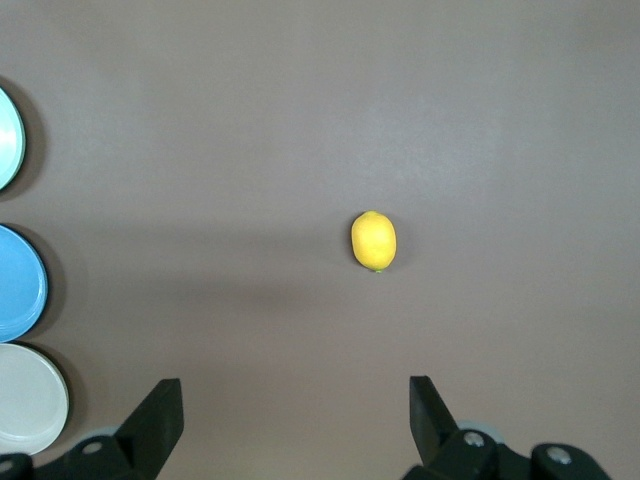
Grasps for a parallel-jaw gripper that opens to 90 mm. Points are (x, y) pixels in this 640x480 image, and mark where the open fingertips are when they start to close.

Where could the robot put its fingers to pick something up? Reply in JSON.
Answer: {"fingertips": [[345, 241], [400, 240]]}

